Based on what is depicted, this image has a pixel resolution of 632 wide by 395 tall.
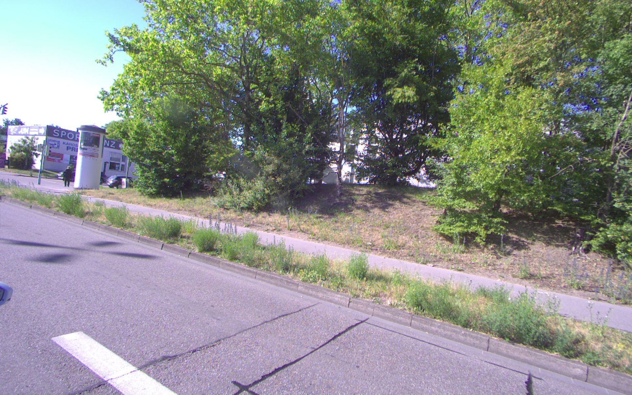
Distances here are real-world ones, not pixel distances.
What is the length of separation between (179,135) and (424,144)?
12076 mm

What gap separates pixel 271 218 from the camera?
13108 millimetres

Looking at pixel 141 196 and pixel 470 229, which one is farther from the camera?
pixel 141 196

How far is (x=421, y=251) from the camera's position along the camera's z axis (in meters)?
9.54

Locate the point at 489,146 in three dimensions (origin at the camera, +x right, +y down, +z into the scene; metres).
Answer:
(4.63, -1.54, 8.72)

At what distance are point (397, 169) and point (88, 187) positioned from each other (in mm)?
19407

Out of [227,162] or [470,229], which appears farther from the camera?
[227,162]

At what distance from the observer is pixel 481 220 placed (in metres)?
9.69

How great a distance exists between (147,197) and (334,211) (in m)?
10.7

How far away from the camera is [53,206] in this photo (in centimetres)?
1198

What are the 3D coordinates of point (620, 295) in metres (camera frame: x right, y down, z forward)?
(6.39, 1.81, 6.84)

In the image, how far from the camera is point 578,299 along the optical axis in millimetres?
6664

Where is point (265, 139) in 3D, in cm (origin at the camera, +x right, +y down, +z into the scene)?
(-275, -339, 1710)

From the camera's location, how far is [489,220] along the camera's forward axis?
9.52m

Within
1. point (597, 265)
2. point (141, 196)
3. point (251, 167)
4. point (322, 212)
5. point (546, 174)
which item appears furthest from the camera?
point (141, 196)

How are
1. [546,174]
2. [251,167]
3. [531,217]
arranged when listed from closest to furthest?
[546,174] < [531,217] < [251,167]

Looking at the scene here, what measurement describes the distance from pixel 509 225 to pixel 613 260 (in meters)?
2.66

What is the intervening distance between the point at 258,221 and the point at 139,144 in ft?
29.4

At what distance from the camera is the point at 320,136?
18028 millimetres

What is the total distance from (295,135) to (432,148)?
7.13 m

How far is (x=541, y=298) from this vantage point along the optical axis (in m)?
5.73

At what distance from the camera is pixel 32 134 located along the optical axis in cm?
4765
